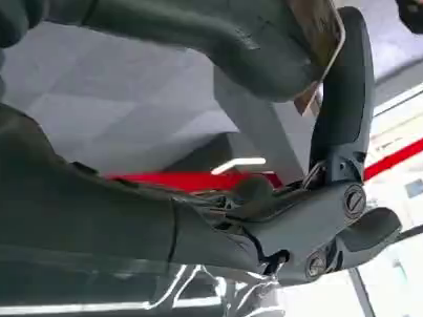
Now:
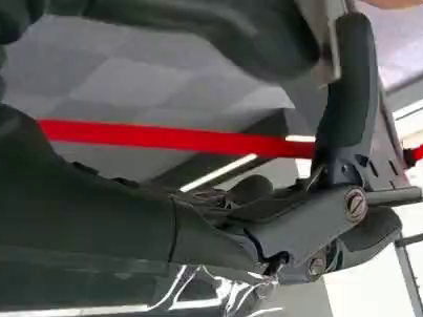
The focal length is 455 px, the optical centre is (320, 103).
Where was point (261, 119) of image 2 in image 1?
[202, 144]
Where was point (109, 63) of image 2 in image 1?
[42, 99]
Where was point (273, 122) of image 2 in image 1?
[216, 146]
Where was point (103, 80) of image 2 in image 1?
[35, 116]
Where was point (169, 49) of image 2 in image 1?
[107, 81]
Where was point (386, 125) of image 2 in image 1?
hidden
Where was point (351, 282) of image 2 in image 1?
[304, 298]
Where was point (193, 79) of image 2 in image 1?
[133, 108]
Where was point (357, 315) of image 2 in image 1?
out of view
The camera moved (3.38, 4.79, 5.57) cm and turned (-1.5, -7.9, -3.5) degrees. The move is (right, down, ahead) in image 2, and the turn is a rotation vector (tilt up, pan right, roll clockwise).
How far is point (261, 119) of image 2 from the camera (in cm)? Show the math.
In image 1: (202, 144)
Lens distortion: small
With the camera's turn undone = (202, 144) rotated by (1.5, 7.9, 3.5) degrees = (265, 126)
Parallax in y = 126 − 119 = 7 px, too small to triangulate
Depth by eye ≈ 346.8 cm
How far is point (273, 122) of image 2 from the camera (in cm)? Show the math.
In image 1: (216, 146)
Lens distortion: small
With the camera's turn undone = (216, 146) rotated by (1.5, 7.9, 3.5) degrees = (279, 129)
Parallax in y = 129 − 122 = 7 px, too small to triangulate
Depth by eye ≈ 343.4 cm
